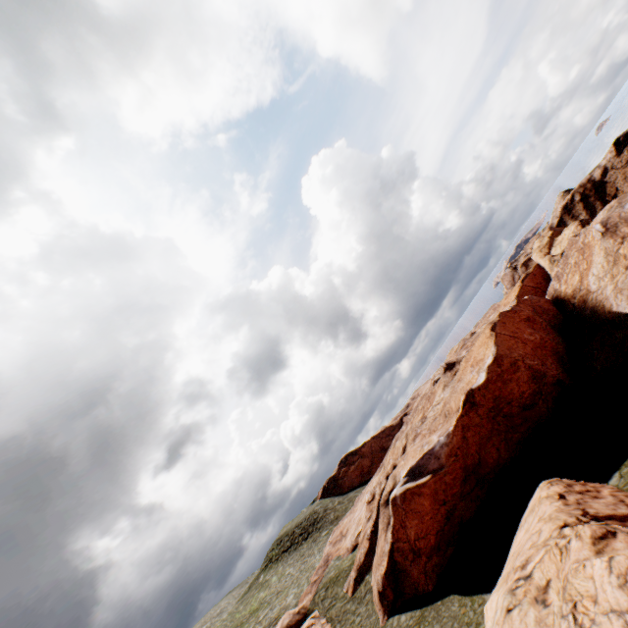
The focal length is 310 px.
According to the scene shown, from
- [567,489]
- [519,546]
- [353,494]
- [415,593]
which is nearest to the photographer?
[519,546]

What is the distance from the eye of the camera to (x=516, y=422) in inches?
1115

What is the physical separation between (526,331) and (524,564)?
25376mm

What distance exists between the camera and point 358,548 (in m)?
32.3

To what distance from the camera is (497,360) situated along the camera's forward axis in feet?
94.0

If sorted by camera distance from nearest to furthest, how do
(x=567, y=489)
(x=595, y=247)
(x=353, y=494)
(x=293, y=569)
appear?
1. (x=567, y=489)
2. (x=595, y=247)
3. (x=293, y=569)
4. (x=353, y=494)

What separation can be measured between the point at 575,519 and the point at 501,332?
67.6ft

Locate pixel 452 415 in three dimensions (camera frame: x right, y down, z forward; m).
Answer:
(13.58, 9.94, 30.72)

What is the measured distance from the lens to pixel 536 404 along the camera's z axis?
28594mm

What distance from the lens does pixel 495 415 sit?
27.9 m

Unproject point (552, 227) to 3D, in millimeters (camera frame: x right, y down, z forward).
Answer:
(49033, -17821, 64438)

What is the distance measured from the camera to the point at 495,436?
2750 cm

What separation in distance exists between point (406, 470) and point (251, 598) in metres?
42.7

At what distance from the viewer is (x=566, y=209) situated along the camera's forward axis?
61562mm

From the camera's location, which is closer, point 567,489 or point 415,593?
point 567,489

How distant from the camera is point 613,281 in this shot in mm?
32031

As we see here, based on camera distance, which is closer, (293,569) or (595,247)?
(595,247)

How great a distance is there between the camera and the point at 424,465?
25906 mm

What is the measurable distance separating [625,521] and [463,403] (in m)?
13.6

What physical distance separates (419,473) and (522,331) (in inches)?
741

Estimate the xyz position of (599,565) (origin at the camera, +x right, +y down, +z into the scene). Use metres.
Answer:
(9.14, 8.07, 10.07)

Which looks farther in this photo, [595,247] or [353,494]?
[353,494]

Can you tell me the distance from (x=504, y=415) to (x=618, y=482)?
1061 centimetres
